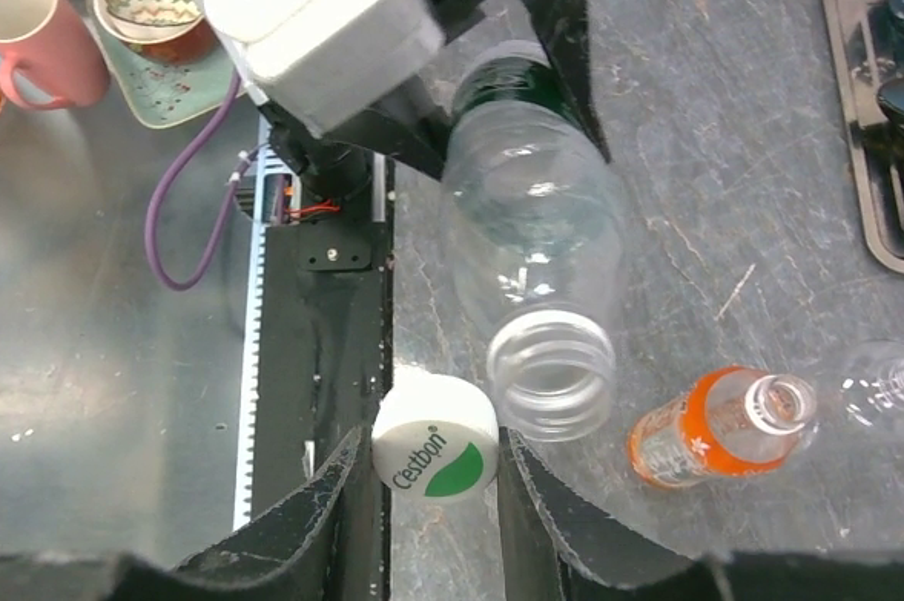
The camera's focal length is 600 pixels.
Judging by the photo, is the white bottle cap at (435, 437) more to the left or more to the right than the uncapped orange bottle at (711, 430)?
left
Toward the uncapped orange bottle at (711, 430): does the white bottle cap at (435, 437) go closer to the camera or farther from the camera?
farther
